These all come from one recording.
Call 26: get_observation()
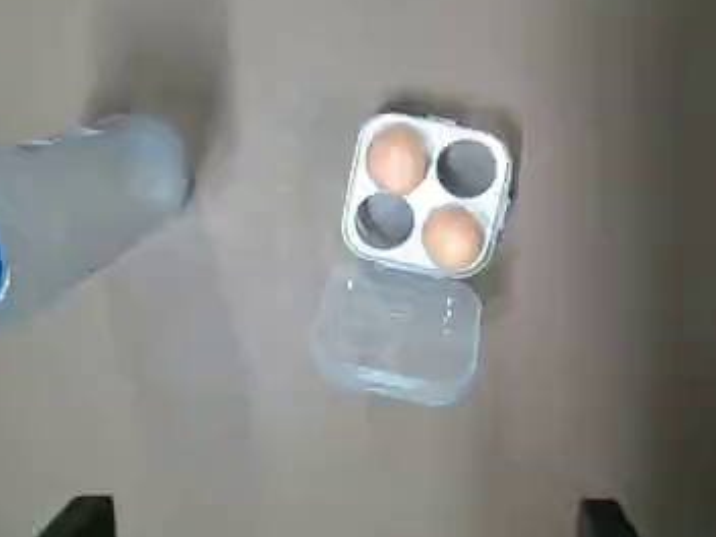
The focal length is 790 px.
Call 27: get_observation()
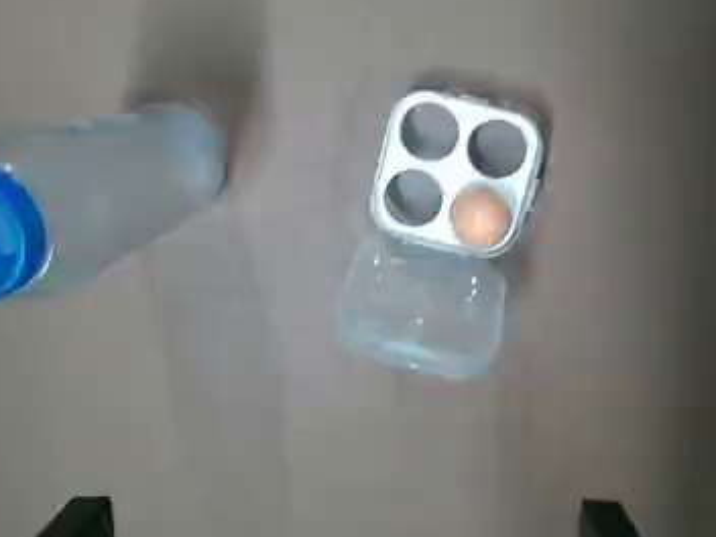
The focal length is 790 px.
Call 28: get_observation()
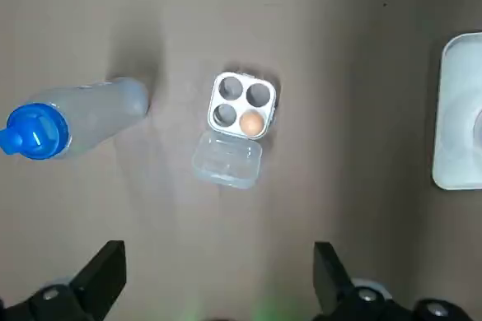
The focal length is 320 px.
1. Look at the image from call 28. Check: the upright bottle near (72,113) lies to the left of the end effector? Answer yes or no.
yes
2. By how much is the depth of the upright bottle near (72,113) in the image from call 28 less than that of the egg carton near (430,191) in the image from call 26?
6.2 inches
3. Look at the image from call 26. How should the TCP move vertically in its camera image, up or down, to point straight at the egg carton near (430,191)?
up
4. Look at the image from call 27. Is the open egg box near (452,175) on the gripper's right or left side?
right
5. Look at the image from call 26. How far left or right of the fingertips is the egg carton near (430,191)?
1.0 inches right
